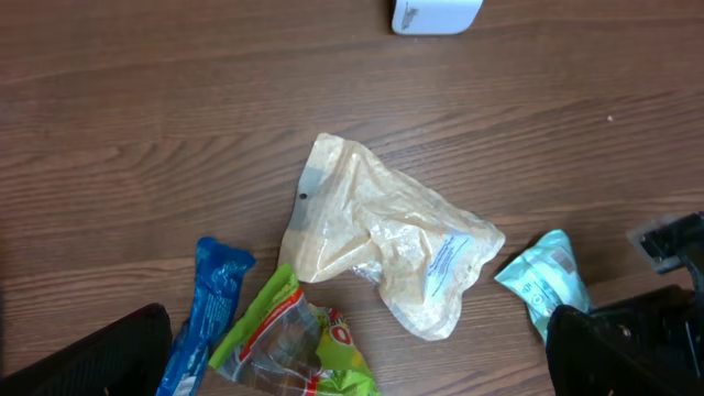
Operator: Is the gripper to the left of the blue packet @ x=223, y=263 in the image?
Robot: no
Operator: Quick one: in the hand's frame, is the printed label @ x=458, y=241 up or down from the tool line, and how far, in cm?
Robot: down by 11.8 cm
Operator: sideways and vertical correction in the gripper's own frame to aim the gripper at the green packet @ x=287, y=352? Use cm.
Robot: left by 5.8 cm and down by 18.6 cm
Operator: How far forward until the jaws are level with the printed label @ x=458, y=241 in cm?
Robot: 22.5 cm
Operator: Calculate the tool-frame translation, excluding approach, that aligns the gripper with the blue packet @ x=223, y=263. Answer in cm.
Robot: left by 12.4 cm and down by 13.2 cm
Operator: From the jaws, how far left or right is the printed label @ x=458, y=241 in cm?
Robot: right by 10.2 cm
